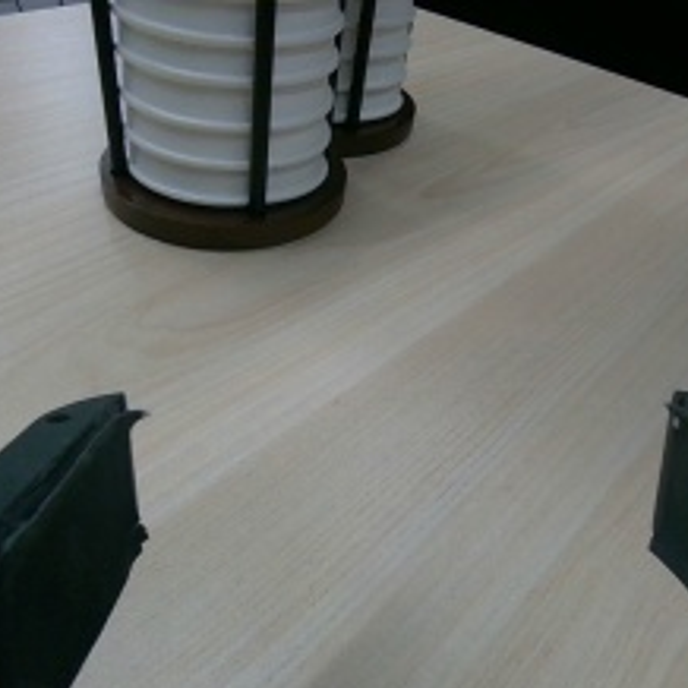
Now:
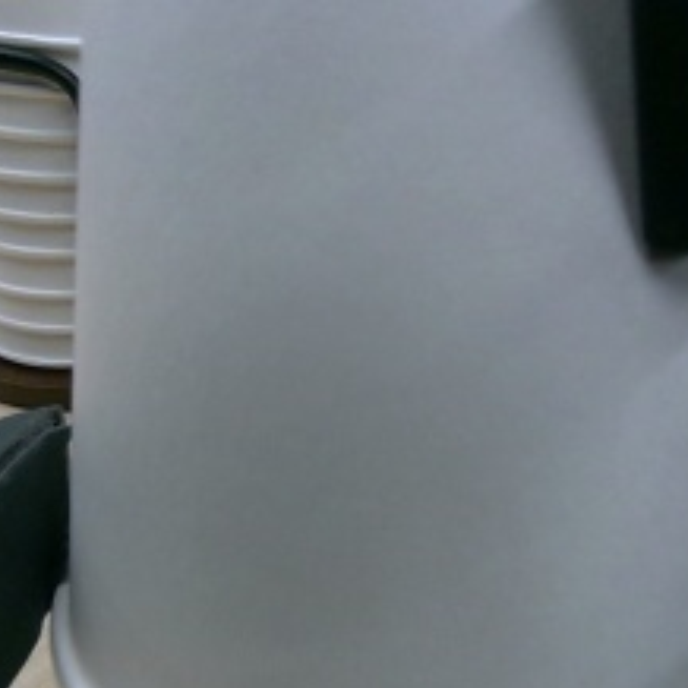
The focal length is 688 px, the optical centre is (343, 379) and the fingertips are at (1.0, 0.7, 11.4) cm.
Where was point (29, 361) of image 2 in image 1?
[186, 197]
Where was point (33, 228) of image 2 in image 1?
[198, 51]
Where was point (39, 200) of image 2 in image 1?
[208, 19]
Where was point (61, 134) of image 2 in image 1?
out of view
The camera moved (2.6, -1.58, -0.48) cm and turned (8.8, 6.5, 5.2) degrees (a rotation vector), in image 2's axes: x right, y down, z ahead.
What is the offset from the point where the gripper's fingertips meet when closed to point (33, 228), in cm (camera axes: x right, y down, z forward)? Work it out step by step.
In image 1: (198, 51)
Lens distortion: small
Corrected for the turn = (198, 51) rotated by (-8.8, -6.5, -5.2) degrees = (101, 182)
Shift in x = 101 - 33 = 68 px
Pixels from centre = 101 - 343 = -242 px
Depth = (focal length * move right - pixels from centre * move ahead) / shift = (688 * 2.6 - (-242) * (-0.48)) / 68 = (1788.8 - 116.16) / 68 = 1672.64 / 68 = 24.6 cm
Right of the camera = (x - centre x) * depth / focal length = (33 - 343) * 24.6 / 688 = -11.1 cm
Down from the camera = (y - centre y) * depth / focal length = (228 - 379) * 24.6 / 688 = -5.4 cm
From the fingertips = (right, down, depth) - fingertips = (-11.1, -5.4, 24.6) - (1.0, 0.7, 11.4) = (-12.1, -6.1, 13.2) cm
Is that point where the fingertips would close? no
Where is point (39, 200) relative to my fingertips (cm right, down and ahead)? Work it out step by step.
In image 1: (208, 19)
Lens distortion: small
Corrected for the turn = (208, 19) rotated by (-8.8, -6.5, -5.2) degrees = (109, 152)
Shift in x = 109 - 39 = 70 px
Pixels from centre = 109 - 343 = -234 px
Depth = (focal length * move right - pixels from centre * move ahead) / shift = (688 * 2.6 - (-234) * (-0.48)) / 70 = (1788.8 - 112.32) / 70 = 1676.48 / 70 = 23.9 cm
Right of the camera = (x - centre x) * depth / focal length = (39 - 343) * 23.9 / 688 = -10.6 cm
Down from the camera = (y - centre y) * depth / focal length = (200 - 379) * 23.9 / 688 = -6.2 cm
From the fingertips = (right, down, depth) - fingertips = (-10.6, -6.2, 23.9) - (1.0, 0.7, 11.4) = (-11.6, -6.9, 12.5) cm
Is that point where the fingertips would close? no
